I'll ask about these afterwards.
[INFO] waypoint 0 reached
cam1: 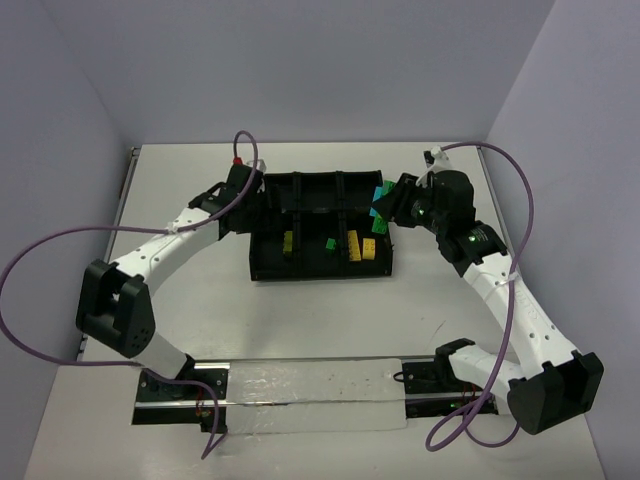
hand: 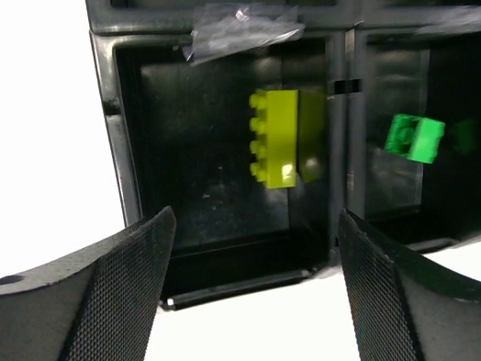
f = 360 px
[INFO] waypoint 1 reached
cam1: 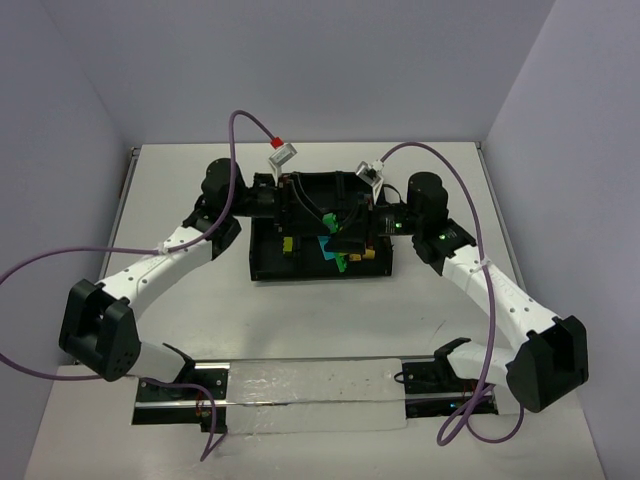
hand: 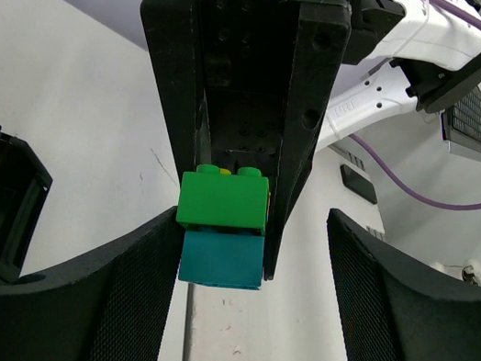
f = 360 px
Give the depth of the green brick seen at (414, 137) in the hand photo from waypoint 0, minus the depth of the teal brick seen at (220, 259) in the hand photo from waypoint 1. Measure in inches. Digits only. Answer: 5.1
